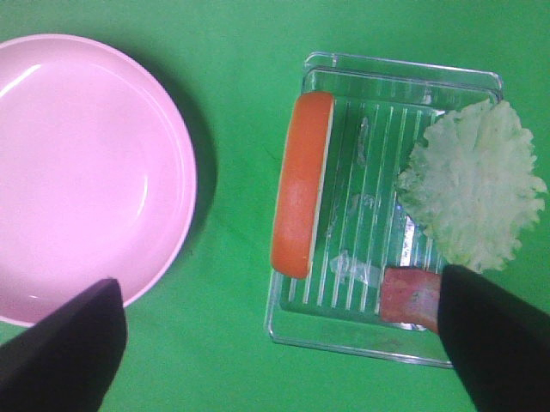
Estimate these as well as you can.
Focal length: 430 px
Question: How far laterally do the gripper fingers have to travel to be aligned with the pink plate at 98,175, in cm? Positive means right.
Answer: -13.1

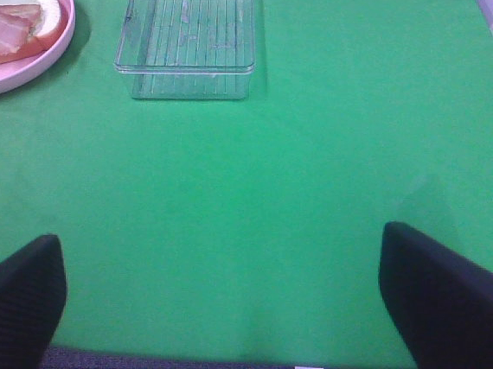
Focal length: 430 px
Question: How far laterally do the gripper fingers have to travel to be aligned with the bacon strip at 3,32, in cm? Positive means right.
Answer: -21.7

